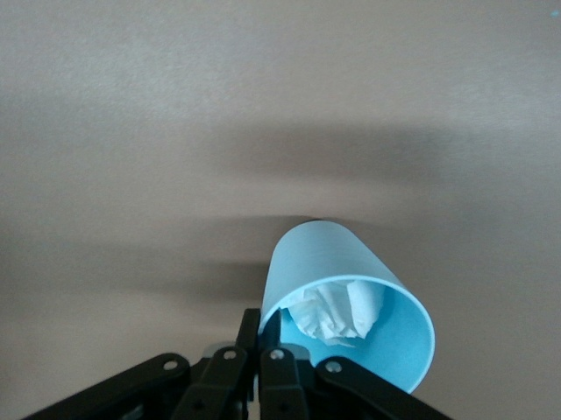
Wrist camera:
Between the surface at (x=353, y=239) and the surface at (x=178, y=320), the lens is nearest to the surface at (x=353, y=239).
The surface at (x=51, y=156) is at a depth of 19.8 cm.
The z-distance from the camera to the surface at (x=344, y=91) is 19.3 cm.
